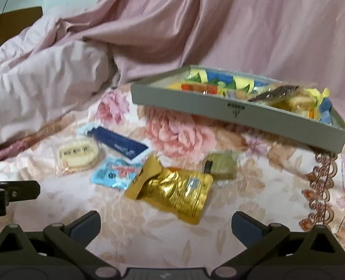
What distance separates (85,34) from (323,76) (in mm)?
645

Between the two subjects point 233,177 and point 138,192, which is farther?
point 233,177

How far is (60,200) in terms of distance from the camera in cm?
24.0

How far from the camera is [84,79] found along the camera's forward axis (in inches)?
18.12

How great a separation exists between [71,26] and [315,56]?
720mm

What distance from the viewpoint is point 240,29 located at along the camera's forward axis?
1.739 ft

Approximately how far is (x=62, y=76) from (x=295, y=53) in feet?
1.932

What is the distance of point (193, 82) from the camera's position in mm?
483

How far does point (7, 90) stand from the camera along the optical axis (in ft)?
0.995

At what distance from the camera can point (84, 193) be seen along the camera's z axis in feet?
0.833

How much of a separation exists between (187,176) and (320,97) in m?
0.372

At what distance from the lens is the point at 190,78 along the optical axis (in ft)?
1.693

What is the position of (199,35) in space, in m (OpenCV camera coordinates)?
(0.077, -0.294, 0.519)

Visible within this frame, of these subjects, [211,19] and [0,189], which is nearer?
[0,189]

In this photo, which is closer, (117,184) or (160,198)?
(160,198)

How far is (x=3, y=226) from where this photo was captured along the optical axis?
0.185m

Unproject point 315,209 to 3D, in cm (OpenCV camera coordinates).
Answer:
(19.1, 8.5, 20.9)
